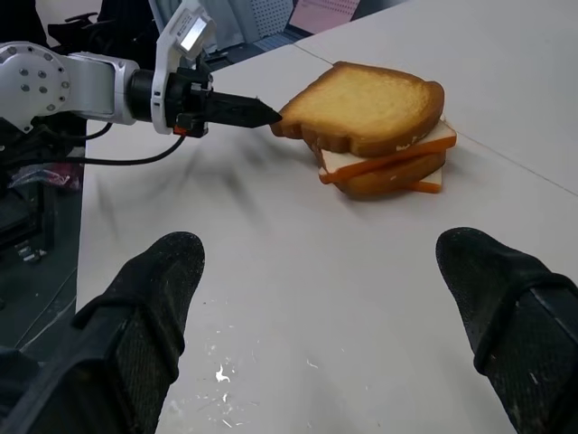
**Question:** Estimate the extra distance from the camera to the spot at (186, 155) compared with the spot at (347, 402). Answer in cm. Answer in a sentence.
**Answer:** Depth difference is 23.2 cm.

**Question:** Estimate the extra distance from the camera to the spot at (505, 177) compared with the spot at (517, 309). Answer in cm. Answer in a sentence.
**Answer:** Depth difference is 22.6 cm.

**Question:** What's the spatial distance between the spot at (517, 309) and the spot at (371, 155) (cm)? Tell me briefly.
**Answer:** Around 22.6 cm, point to point.

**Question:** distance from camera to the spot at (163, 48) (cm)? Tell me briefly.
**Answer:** Roughly 31.1 cm.

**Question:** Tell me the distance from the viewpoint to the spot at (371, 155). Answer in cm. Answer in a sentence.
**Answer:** The depth is 28.3 cm.

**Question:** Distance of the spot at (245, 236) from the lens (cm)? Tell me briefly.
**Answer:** Roughly 30.5 cm from the viewpoint.

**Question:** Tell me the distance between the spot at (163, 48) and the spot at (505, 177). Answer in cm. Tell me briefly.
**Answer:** About 31.3 cm apart.

